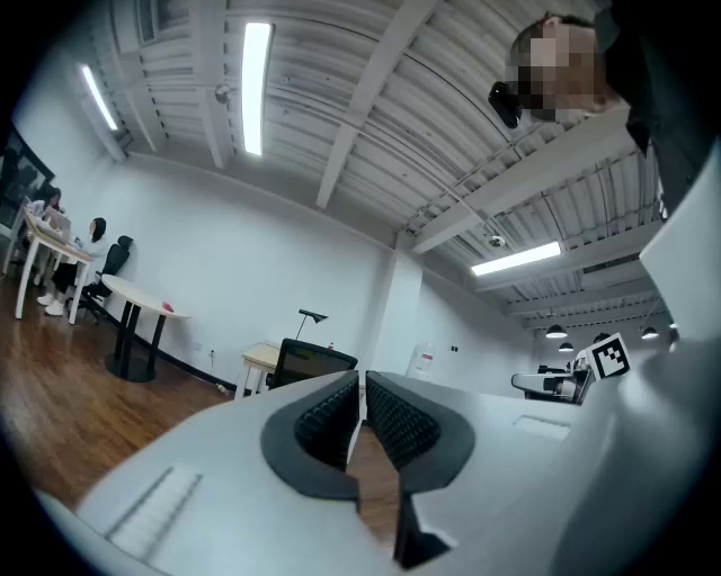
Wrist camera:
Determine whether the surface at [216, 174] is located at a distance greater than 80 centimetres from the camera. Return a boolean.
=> true
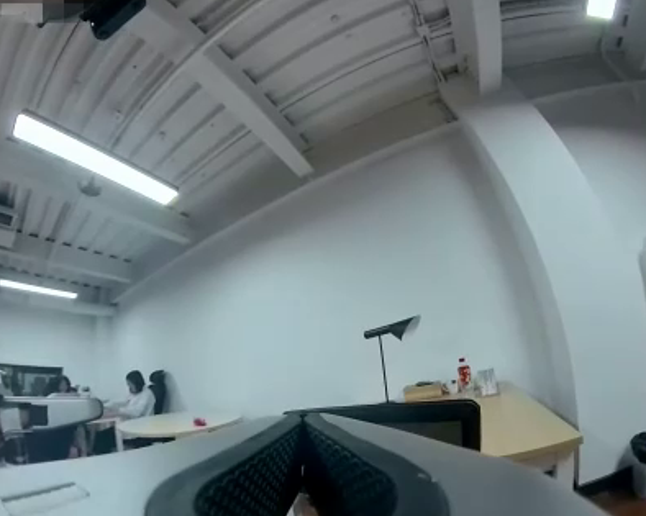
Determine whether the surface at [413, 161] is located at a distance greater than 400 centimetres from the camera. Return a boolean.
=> false
